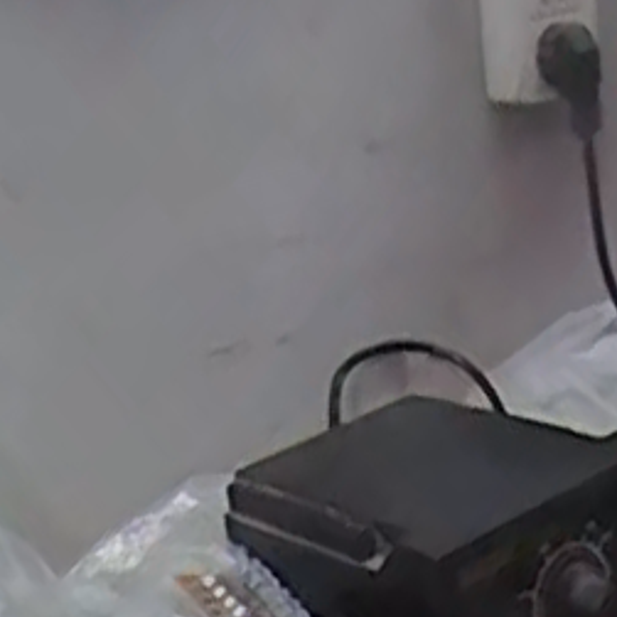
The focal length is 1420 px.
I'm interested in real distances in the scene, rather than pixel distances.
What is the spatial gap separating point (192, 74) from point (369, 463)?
0.212 m

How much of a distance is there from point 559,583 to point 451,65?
1.007 ft

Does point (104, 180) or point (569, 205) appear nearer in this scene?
point (104, 180)

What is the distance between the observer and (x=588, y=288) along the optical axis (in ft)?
2.416

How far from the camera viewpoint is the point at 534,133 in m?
0.716

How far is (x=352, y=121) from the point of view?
2.258 feet

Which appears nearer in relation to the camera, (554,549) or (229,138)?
(554,549)

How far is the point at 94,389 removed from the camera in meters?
0.651

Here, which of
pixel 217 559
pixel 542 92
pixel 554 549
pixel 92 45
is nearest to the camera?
pixel 554 549

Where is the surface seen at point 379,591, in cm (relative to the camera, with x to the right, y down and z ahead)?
(2.4, 9.8, 48.8)

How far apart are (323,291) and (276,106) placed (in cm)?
9.3

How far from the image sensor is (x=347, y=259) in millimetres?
706

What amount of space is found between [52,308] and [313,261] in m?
0.131

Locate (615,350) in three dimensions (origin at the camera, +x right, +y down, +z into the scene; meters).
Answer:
(0.165, 0.022, 0.752)

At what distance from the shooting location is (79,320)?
644 millimetres

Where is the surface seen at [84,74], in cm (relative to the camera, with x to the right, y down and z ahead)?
(-9.3, -9.8, 62.1)

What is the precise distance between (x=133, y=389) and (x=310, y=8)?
19.1 centimetres

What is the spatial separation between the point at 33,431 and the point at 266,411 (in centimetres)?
11.9

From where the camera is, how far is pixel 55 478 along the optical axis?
25.17 inches

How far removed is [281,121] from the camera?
0.672 meters

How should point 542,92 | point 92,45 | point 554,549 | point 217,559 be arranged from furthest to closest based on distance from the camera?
point 542,92
point 92,45
point 217,559
point 554,549

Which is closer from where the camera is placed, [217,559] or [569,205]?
[217,559]

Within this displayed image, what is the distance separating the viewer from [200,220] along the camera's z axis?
664 mm
